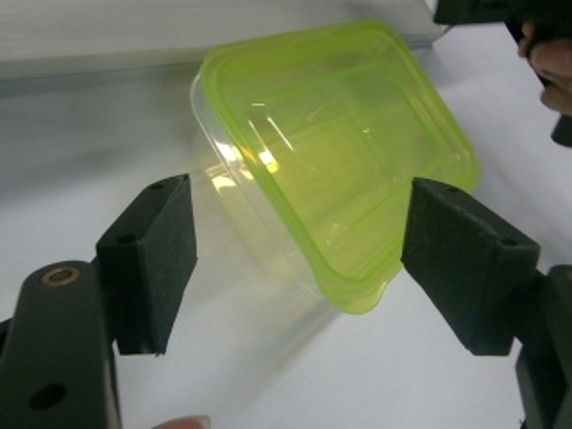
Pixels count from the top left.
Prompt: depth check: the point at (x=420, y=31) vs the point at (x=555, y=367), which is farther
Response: The point at (x=420, y=31)

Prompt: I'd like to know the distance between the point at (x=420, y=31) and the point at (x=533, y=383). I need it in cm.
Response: Roughly 33.2 cm

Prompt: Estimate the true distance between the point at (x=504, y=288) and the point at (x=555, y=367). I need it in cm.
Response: Roughly 1.6 cm

